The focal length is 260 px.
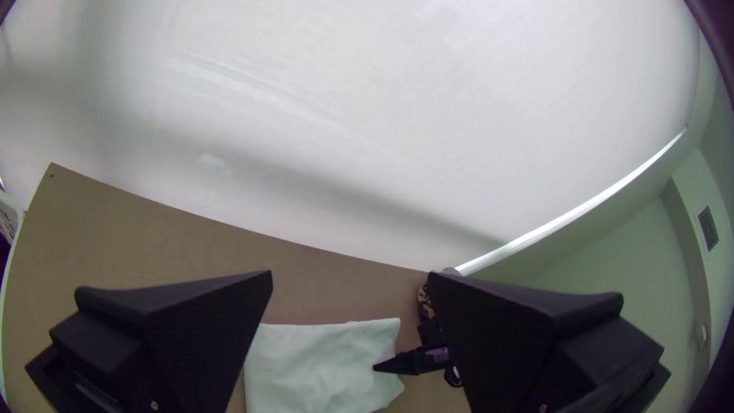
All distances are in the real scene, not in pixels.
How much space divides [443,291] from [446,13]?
0.31 m

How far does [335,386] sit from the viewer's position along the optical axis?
37.7 cm

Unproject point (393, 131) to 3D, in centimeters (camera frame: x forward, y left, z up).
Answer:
(39.7, -7.0, 12.6)

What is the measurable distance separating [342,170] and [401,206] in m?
0.19

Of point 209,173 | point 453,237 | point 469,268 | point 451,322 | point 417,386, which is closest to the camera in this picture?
point 451,322

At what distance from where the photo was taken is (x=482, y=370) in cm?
6.2

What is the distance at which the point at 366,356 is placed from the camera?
0.43m

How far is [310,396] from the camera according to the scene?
1.157ft

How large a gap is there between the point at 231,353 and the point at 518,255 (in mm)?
1233

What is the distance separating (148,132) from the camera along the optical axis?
31.1 cm

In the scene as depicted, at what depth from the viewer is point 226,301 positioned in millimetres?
71

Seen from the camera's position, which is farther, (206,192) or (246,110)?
(206,192)

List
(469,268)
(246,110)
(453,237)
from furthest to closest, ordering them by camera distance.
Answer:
(469,268) → (453,237) → (246,110)

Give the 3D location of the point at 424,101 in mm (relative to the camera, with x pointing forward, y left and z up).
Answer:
(351, -111, 161)

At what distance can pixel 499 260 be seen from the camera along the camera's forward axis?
102.4 cm

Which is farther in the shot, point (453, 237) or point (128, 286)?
point (453, 237)

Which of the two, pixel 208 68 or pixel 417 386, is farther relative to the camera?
pixel 417 386

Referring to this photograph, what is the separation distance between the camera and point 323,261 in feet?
1.81

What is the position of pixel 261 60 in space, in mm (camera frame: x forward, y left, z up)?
(268, 106, 182)

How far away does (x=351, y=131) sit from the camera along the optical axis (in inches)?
15.35

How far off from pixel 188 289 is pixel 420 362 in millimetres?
446

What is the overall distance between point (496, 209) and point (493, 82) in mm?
435

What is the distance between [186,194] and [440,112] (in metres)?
0.47
